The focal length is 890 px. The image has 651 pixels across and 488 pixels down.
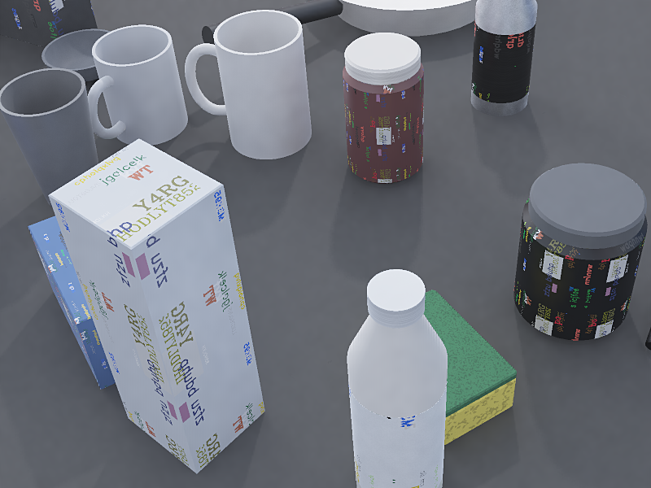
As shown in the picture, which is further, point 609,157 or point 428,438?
point 609,157

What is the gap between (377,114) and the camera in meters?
0.748

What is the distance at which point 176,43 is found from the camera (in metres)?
1.015

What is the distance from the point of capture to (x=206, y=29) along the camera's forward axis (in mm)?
889

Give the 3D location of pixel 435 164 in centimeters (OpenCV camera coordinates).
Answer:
(10.1, -7.3, 82.1)

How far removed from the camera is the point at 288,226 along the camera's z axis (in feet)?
2.531

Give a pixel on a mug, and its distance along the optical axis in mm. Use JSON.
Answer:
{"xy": [259, 83], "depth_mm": 786}

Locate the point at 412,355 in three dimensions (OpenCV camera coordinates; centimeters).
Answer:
(4.6, 5.9, 46.9)

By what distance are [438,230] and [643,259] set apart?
0.544ft

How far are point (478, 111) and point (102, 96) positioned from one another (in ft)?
1.289

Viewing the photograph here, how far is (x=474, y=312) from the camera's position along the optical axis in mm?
684

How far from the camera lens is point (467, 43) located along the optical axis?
974mm

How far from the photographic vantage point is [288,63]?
785mm

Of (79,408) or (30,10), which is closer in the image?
(79,408)

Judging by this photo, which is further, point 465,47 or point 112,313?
point 465,47

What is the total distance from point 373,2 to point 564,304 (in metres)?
0.542

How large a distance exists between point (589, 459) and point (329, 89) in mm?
486

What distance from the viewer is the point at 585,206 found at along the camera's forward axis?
60.4cm

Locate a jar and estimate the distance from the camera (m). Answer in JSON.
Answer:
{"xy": [579, 250], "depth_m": 0.596}
